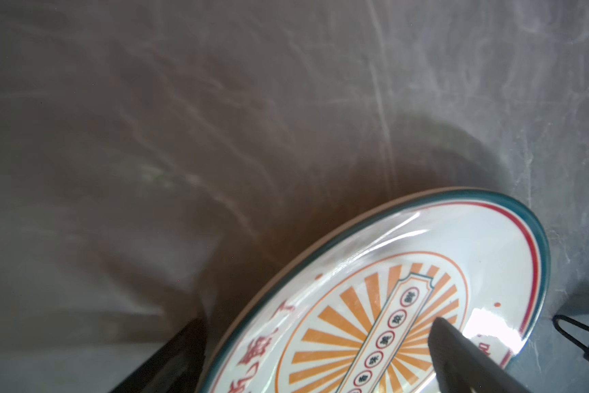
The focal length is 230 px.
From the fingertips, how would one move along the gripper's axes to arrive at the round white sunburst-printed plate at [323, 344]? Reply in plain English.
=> To get to the round white sunburst-printed plate at [323, 344]: 2 mm right, 21 mm down and 8 mm forward.
